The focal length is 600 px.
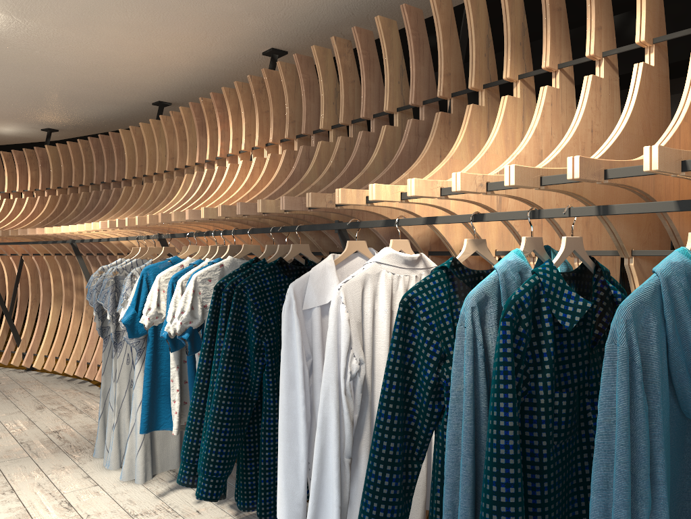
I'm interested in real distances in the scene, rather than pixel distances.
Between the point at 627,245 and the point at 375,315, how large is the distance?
34.1 inches

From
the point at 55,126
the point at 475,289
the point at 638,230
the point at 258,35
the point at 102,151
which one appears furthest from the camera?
the point at 55,126

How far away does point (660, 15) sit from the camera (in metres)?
2.13

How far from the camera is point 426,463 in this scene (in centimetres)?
221

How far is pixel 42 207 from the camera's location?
6.71 meters

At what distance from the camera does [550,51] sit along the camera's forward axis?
234 cm

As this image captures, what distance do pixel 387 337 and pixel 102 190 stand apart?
503 centimetres

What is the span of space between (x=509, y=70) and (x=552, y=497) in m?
1.69

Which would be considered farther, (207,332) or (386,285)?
(207,332)

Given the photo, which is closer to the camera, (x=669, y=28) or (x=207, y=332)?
(x=207, y=332)

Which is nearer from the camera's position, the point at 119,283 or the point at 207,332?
the point at 207,332

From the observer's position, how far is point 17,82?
508 cm

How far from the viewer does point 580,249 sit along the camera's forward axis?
1620mm

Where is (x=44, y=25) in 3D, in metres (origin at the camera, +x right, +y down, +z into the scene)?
(-1.92, -1.43, 3.82)

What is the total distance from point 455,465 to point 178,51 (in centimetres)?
375

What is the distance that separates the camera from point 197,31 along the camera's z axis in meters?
3.94

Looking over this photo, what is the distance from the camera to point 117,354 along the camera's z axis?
12.2 feet

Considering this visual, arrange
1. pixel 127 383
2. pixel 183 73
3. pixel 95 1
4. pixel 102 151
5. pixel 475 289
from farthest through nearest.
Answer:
pixel 102 151 → pixel 183 73 → pixel 127 383 → pixel 95 1 → pixel 475 289

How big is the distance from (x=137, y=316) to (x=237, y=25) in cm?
197

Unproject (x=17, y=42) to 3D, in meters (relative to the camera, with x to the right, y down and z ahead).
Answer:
(-2.26, -1.42, 4.13)

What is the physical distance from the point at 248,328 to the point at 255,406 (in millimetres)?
360

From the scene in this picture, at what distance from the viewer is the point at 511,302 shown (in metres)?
1.42

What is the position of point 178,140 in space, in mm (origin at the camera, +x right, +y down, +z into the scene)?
(-1408, -912, 5044)
